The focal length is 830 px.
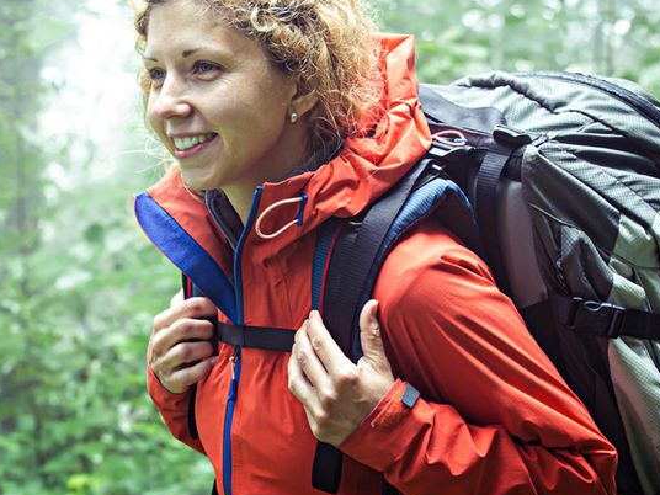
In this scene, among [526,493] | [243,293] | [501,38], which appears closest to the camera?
[526,493]

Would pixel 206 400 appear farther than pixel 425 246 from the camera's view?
Yes

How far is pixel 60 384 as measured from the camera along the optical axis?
14.1 feet

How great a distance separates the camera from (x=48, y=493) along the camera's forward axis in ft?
12.2

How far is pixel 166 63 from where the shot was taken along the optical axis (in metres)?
1.75

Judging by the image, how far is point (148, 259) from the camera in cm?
409

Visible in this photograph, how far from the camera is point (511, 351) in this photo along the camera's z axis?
151 cm

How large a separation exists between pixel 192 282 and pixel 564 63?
12.8ft

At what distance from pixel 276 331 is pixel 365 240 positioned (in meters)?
0.28

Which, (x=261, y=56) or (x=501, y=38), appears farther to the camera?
(x=501, y=38)

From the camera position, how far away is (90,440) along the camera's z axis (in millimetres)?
4568

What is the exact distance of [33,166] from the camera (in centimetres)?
513

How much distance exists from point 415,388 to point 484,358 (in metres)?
0.16

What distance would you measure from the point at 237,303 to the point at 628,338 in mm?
800

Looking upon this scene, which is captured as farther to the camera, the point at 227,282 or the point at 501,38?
the point at 501,38

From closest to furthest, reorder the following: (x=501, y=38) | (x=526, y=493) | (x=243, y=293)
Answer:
1. (x=526, y=493)
2. (x=243, y=293)
3. (x=501, y=38)

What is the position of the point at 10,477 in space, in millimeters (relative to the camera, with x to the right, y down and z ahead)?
(-1734, 1246, 4458)

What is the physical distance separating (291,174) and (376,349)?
1.57 feet

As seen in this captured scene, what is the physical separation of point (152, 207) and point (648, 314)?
1.10 metres

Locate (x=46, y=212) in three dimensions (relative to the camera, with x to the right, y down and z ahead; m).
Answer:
(-1.69, -0.21, 4.88)

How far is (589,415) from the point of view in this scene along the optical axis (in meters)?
1.58

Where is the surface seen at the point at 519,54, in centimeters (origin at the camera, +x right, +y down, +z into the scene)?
(108, -111, 482)

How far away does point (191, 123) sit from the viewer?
1.73 meters
